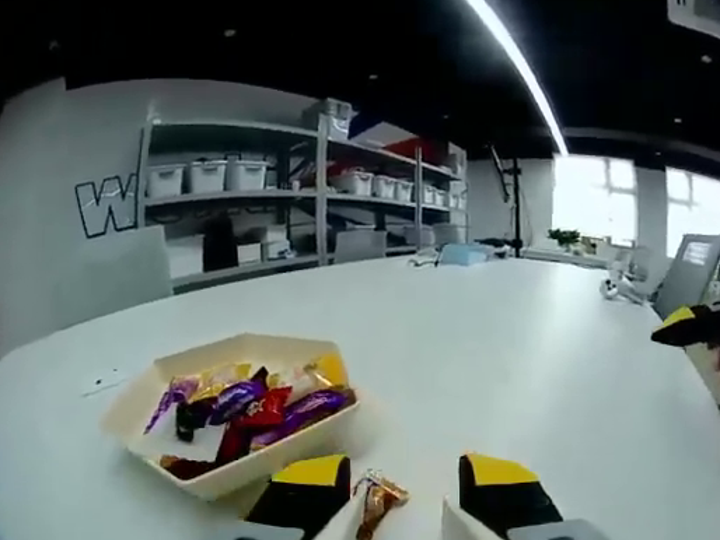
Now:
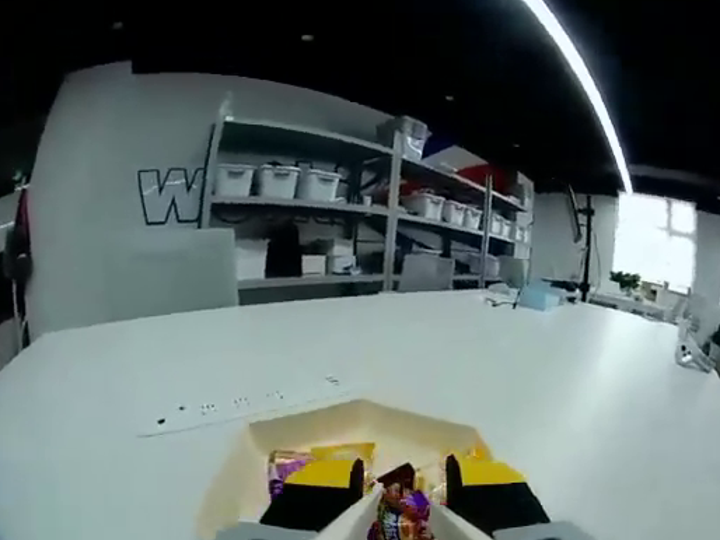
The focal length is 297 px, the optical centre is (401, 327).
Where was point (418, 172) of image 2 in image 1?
[345, 152]
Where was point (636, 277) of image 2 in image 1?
[575, 233]
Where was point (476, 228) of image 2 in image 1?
[408, 200]
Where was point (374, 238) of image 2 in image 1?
[306, 220]
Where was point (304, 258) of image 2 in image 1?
[239, 248]
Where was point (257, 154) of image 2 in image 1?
[185, 152]
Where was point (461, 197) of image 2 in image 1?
[393, 173]
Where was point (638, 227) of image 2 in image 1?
[575, 186]
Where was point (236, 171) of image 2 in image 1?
[166, 171]
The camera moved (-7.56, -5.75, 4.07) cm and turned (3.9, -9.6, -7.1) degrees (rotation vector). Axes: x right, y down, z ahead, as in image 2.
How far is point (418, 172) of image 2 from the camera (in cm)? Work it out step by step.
Same point in image 1: (345, 152)
Lens distortion: too large to triangulate
Depth by eye: about 263.1 cm
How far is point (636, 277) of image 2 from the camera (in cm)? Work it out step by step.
Same point in image 1: (575, 233)
Lens distortion: too large to triangulate
Depth by eye: about 279.2 cm
